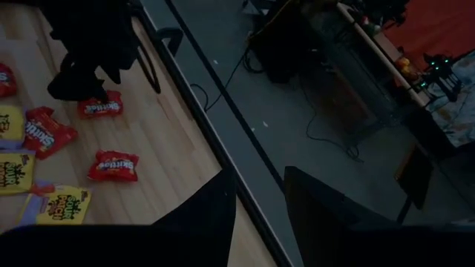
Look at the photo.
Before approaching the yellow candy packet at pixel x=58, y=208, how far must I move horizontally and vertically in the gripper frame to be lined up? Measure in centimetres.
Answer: left by 28.4 and down by 17.3
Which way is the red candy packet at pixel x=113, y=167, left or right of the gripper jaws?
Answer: left
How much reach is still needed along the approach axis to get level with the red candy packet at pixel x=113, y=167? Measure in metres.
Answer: 0.279
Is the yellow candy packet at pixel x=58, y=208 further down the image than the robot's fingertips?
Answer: yes
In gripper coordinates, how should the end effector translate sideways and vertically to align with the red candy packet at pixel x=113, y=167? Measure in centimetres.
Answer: left by 23.4 and down by 14.8
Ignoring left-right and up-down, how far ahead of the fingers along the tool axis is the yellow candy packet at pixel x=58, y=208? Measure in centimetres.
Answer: 20.1
